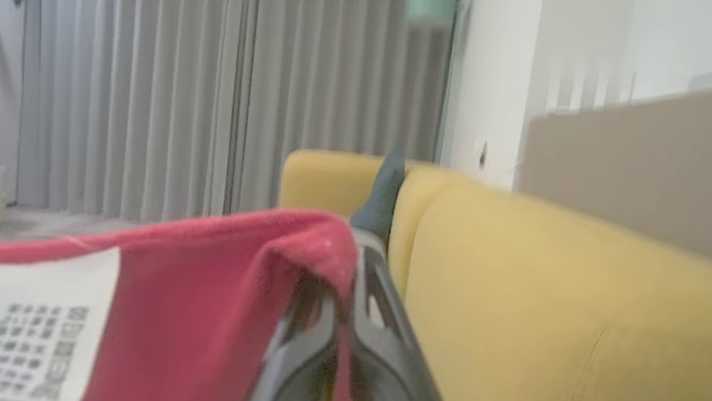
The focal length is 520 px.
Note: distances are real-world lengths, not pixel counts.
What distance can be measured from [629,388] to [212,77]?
3.63 meters

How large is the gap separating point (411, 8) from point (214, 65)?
1.45 m

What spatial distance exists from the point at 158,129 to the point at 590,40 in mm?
2962

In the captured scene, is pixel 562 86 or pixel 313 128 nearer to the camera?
pixel 562 86

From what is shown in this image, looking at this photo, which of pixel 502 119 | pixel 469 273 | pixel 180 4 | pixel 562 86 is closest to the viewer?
pixel 469 273

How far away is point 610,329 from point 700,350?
0.06 meters

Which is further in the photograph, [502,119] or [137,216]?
[137,216]

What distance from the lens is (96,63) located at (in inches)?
144.28

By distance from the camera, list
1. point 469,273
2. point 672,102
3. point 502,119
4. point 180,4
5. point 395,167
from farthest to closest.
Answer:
point 180,4
point 395,167
point 502,119
point 672,102
point 469,273

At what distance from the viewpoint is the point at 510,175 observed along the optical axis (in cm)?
176.3

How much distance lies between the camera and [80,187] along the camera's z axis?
3751mm

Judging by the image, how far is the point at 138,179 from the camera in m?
3.73

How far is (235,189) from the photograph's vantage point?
12.229ft

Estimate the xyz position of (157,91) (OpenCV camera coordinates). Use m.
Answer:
(-1.405, -0.772, 3.667)

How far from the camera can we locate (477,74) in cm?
262.1

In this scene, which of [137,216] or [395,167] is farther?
[137,216]

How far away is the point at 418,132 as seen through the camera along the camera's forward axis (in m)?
3.65

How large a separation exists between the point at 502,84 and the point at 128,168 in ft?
9.18

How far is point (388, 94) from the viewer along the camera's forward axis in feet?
11.95

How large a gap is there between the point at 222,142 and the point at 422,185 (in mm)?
2260

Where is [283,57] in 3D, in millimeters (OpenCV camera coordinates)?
(-507, -990, 3635)

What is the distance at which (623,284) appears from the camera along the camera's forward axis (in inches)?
17.32

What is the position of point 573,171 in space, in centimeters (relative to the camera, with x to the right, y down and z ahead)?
(50.2, -6.6, 122.0)
